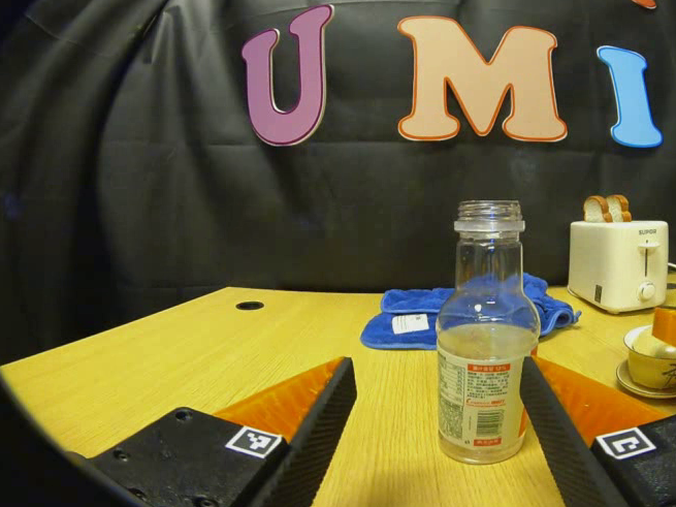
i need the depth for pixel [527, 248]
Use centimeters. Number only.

56.8

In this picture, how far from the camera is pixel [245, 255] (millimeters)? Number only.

708

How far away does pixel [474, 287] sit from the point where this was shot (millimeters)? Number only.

162

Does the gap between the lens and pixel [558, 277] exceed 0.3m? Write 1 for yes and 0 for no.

1

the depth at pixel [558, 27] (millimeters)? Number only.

440

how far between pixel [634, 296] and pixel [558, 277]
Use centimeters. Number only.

22.2

